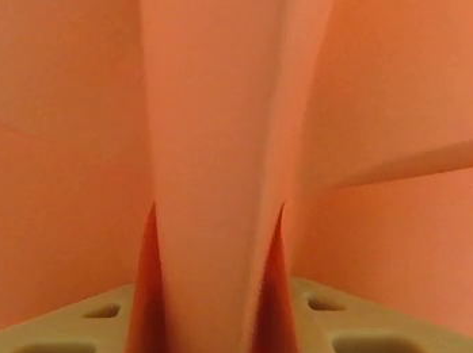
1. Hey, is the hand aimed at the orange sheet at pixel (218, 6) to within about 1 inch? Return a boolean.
false
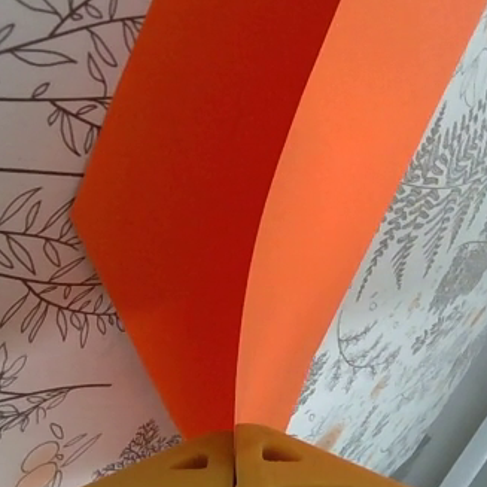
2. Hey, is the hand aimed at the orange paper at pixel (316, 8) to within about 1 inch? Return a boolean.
false
